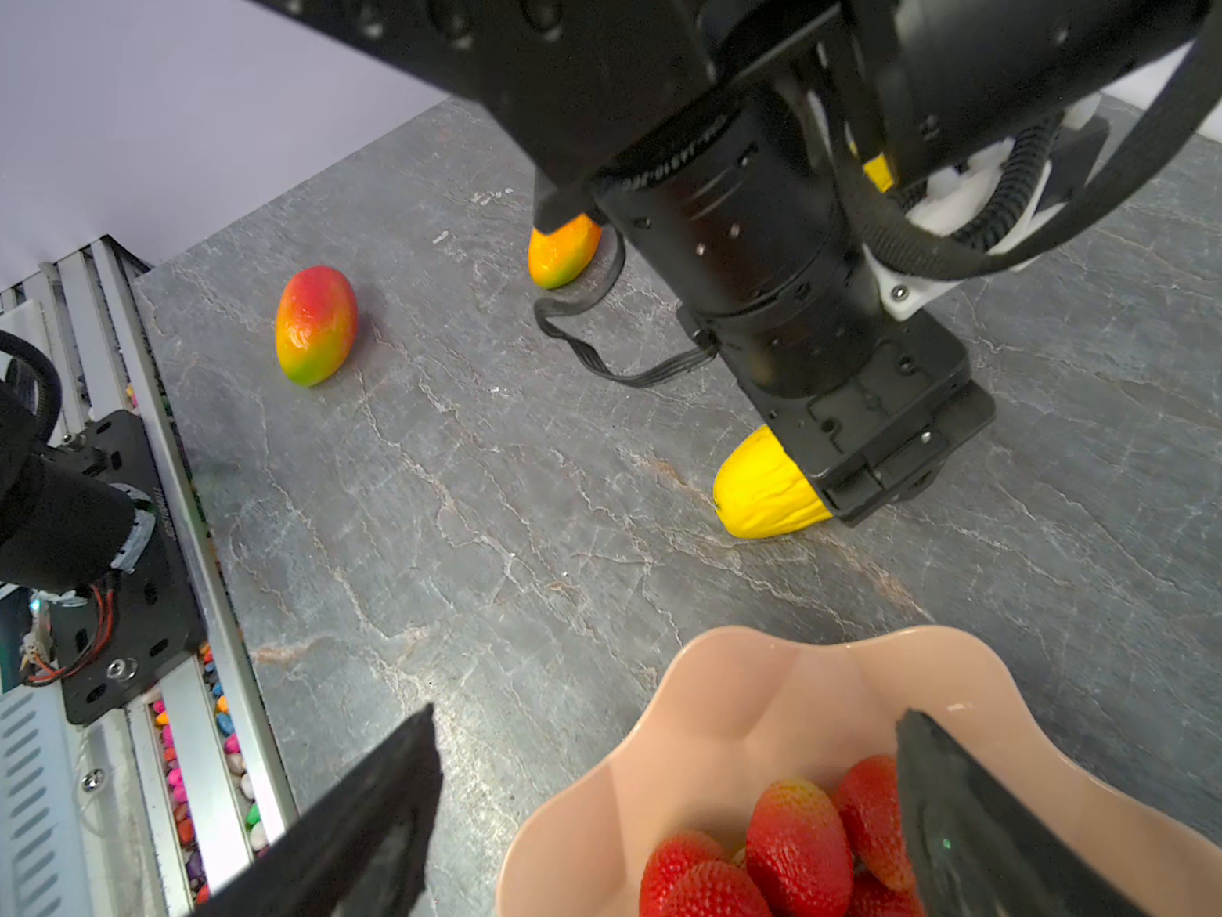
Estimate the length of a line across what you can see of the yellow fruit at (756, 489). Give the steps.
Real span ≈ 4.6 cm
Edge pixels: (731, 455), (788, 532)
Apparent span = √((788 − 731)² + (532 − 455)²) = 96 px
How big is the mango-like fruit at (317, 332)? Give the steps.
Real span ≈ 7.9 cm
Edge pixels: (317, 266), (317, 384)
Apparent span = 384 − 266 = 118 px
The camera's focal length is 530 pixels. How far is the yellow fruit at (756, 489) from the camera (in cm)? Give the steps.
Depth = focal length × real span / apparent span = 530 × 4.6 / 96 = 25.4 cm
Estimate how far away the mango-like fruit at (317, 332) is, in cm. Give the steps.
Depth = focal length × real span / apparent span = 530 × 7.9 / 118 = 35.5 cm
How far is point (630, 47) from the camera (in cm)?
8.5
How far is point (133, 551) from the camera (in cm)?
32.1
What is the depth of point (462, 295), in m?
0.404
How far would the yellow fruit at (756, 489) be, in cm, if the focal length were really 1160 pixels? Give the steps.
Depth = focal length × real span / apparent span = 1160 × 4.6 / 96 = 55.6 cm
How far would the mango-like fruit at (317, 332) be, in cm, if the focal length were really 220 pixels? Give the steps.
Depth = focal length × real span / apparent span = 220 × 7.9 / 118 = 14.7 cm
